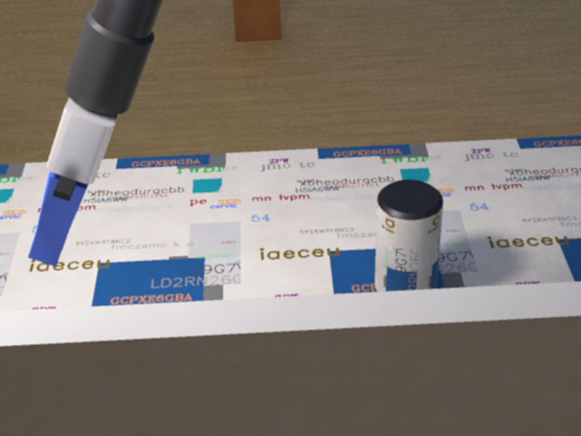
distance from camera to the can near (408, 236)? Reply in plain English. Depth: 0.970m.
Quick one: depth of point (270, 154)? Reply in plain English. About 1.266m from the camera.
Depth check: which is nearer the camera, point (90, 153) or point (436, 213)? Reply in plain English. It looks like point (90, 153) is nearer.
